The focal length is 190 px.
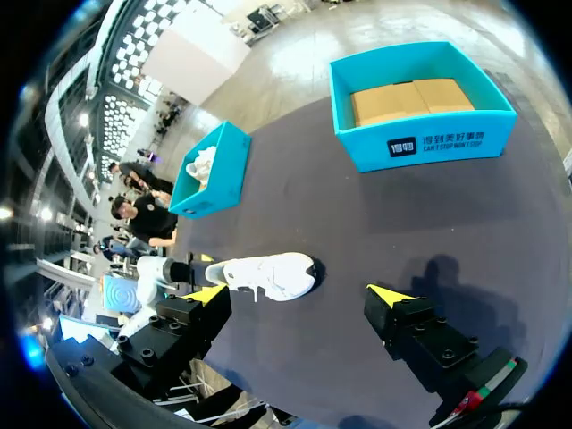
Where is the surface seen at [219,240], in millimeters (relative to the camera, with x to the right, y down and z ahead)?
(-286, 76, 634)

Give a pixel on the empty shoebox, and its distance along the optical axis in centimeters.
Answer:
[429,143], 26.2 centimeters

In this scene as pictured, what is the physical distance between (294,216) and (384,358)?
1.292 feet

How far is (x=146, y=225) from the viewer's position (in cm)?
132.5

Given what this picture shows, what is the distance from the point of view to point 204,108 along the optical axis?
4298 mm

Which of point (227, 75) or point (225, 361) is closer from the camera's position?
point (225, 361)

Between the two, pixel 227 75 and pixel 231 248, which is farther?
pixel 227 75

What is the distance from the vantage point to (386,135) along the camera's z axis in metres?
0.272

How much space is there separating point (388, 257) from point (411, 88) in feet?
1.540

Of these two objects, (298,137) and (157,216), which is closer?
(298,137)

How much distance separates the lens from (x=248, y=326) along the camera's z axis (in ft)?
1.526

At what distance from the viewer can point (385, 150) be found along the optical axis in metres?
0.313

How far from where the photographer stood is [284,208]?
0.501 metres

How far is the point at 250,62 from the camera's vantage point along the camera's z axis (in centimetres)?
375.6

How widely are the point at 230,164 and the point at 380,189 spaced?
48.7 centimetres

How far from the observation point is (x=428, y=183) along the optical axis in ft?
1.022

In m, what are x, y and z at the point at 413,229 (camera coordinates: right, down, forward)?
(0.219, 0.018, 0.312)

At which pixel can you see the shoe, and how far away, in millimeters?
(268, 274), 375 millimeters

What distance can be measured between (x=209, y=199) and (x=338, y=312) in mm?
516
